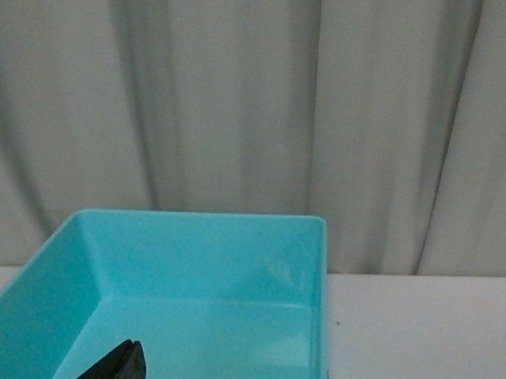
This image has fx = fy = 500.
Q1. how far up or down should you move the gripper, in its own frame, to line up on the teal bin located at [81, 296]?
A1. 8.4 inches down.

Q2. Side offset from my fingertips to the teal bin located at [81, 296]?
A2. 8.3 inches left.

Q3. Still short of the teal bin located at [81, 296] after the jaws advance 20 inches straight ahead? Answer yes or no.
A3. No.

